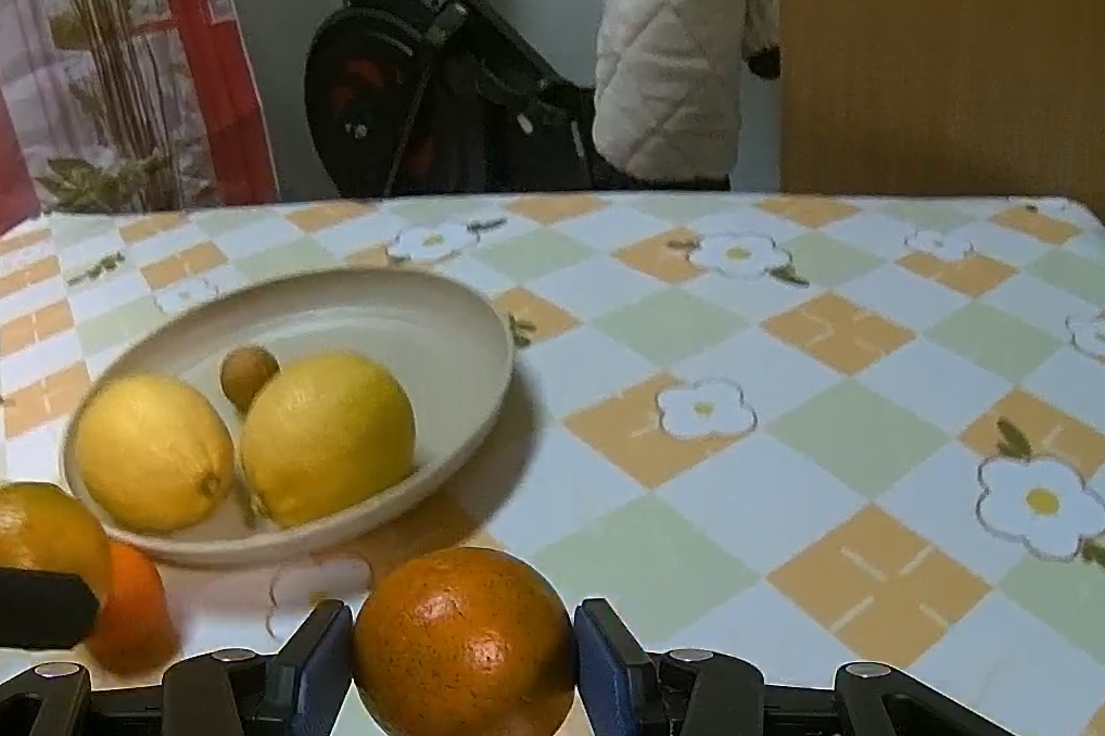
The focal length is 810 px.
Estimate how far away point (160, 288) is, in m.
0.494
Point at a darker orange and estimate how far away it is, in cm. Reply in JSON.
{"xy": [462, 655], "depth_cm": 12.8}
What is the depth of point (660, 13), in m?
0.718
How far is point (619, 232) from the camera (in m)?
0.458
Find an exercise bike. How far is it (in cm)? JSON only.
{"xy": [423, 53], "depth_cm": 119.5}
